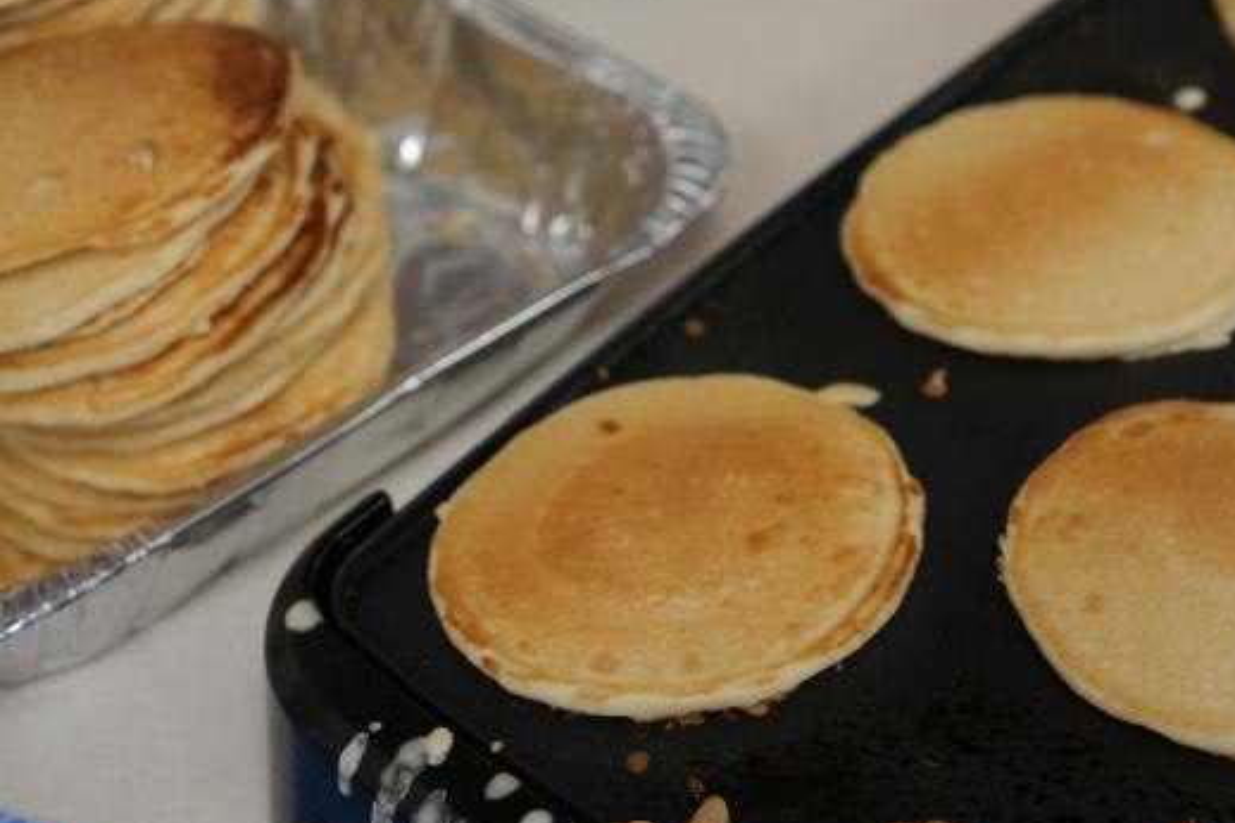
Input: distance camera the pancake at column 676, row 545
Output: The pancake at column 676, row 545 sits about 87.4 cm away.
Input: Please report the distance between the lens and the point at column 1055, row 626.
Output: Roughly 85.5 cm from the viewpoint.
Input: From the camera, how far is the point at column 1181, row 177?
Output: Depth: 97.7 cm.
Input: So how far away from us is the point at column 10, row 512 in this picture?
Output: That's 95.2 cm.
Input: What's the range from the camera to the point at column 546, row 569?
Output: Depth: 87.4 cm.
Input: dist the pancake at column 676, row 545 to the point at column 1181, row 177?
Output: My estimate is 19.4 cm.
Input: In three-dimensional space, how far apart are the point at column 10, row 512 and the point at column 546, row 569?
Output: I'd say 16.7 cm.
